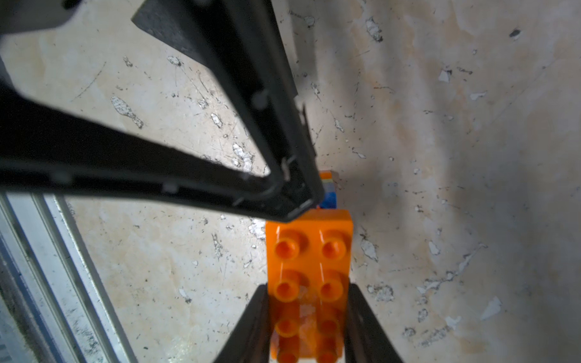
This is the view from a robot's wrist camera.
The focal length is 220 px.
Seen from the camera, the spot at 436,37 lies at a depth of 0.128 metres.
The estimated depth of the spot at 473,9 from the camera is 0.123 metres.
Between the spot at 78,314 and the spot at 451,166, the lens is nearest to the spot at 451,166.
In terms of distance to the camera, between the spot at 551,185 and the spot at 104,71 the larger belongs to the spot at 104,71.
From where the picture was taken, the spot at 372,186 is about 0.150 metres away.
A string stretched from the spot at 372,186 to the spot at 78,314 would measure 0.273 metres.
